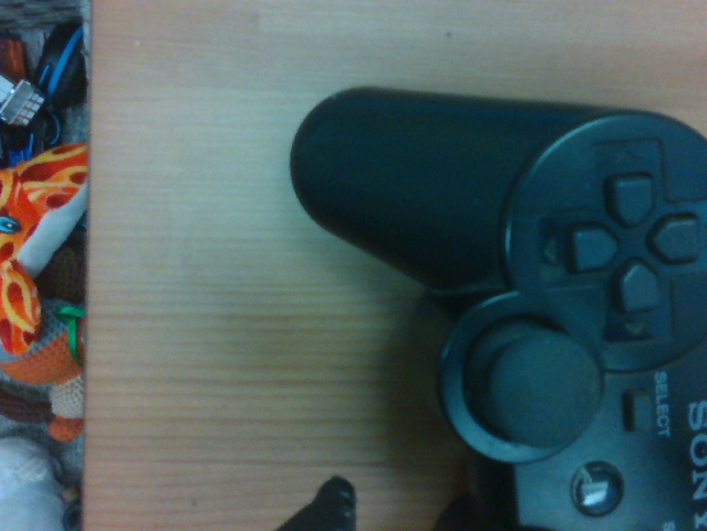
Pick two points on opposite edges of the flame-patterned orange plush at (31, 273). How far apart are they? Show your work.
Real size ≈ 13.2 cm
Endpoints: (31, 160), (31, 345)
Size in pixels = 345 - 160 = 185 px
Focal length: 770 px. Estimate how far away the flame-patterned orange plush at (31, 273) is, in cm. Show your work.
Distance = focal length · real size / size in pixels = 770 · 13.2 / 185 = 54.9 cm
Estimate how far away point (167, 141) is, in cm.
17.3
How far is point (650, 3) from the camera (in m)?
0.174
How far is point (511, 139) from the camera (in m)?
0.133
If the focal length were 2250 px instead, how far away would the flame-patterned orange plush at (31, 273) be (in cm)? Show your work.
Distance = focal length · real size / size in pixels = 2250 · 13.2 / 185 = 160.5 cm
